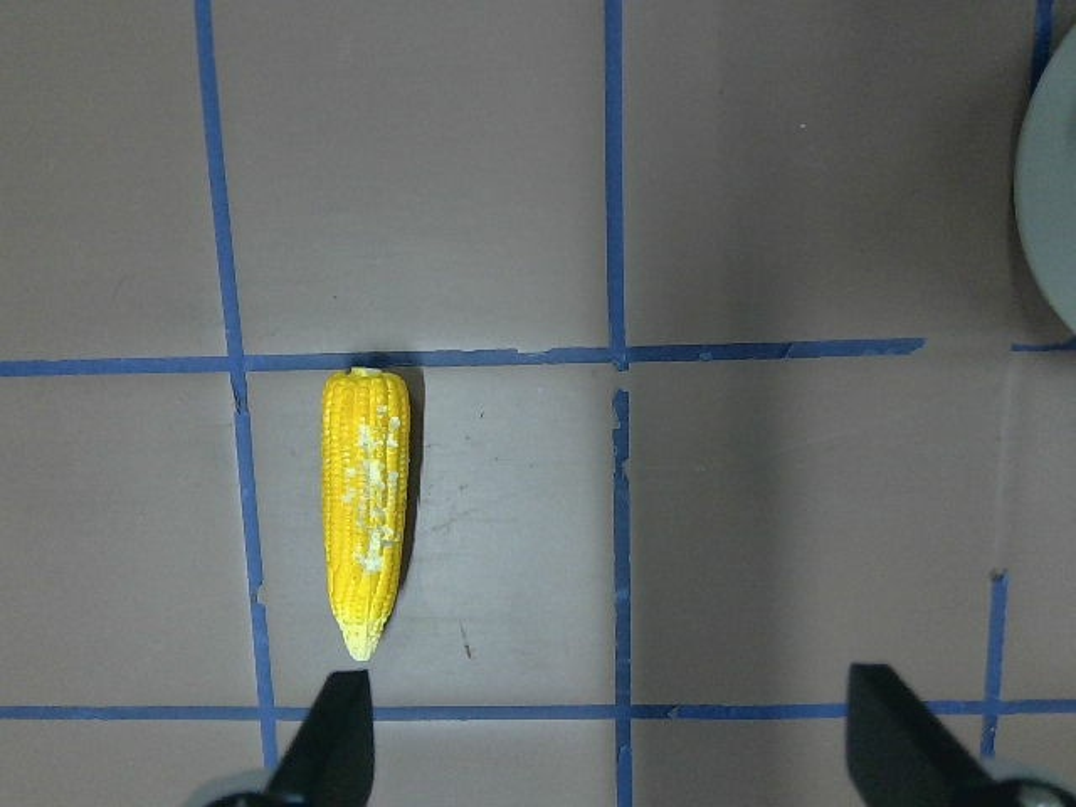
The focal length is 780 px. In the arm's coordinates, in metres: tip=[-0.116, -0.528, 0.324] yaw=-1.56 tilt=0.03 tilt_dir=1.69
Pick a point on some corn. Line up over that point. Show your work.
Corn: pixel (363, 404)
Spot straight below the gripper: (581, 436)
Offset right in the image: about -0.126 m
Offset up in the image: about 0.027 m
Image right, in the arm's axes = (cos(yaw), sin(yaw)) = (cos(-1.56), sin(-1.56)) = (0.011, -1.000)
Image up, in the arm's axes = (-sin(yaw), cos(yaw)) = (1.000, 0.011)
Move = offset right * image right + offset up * image up = -0.126 * (0.011, -1.000) + 0.027 * (1.000, 0.011) = (0.026, 0.126) m
Target = tip + move = (-0.116, -0.528) + (0.026, 0.126) = (-0.090, -0.402) m
Length of the move = sqrt(0.026^2 + 0.126^2) = 0.129 m
Already lined up (within 0.02 m)? 0.129 >= 0.02, so no
